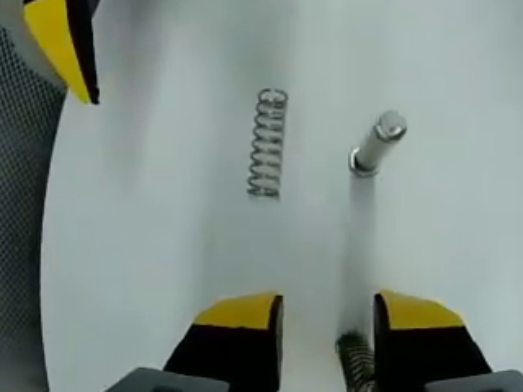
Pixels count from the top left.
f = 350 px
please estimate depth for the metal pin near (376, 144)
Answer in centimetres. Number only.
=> 12.1
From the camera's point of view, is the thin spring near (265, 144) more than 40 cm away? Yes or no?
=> No.
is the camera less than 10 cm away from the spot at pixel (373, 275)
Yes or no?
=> No.
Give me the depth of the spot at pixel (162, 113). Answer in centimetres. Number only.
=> 18.3
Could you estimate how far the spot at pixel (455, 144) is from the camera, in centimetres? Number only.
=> 16.1
